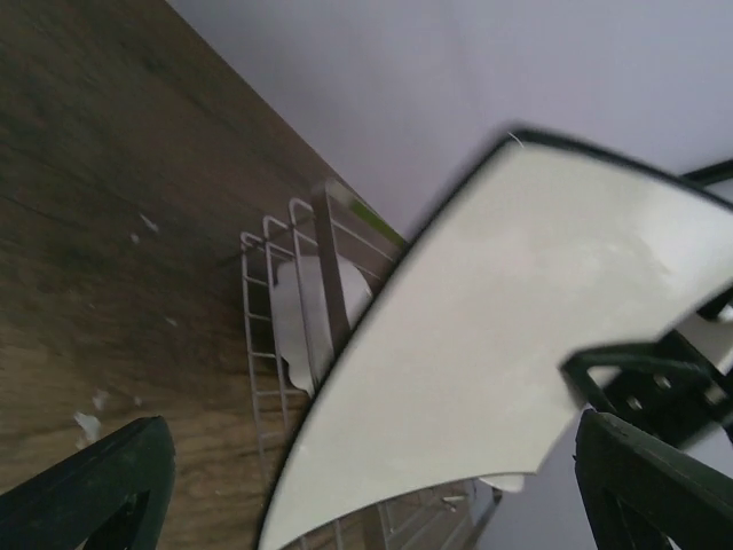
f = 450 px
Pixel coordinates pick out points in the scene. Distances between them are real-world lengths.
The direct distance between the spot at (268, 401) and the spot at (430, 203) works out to 55.4 cm.
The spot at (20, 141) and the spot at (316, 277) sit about 21.4 cm from each other.
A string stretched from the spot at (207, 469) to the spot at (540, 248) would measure 25.9 cm.
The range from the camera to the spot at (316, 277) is 38.0 cm.
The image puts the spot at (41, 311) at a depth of 22.6 cm.
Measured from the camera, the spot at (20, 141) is 24.1 cm away.
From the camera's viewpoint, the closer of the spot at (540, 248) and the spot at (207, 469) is the spot at (540, 248).
